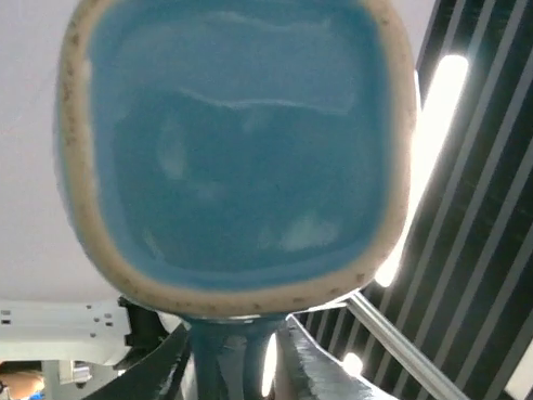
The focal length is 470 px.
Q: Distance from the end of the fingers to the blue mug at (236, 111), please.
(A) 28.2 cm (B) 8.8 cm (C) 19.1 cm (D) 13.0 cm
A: B
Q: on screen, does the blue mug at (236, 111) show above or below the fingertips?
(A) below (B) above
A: B
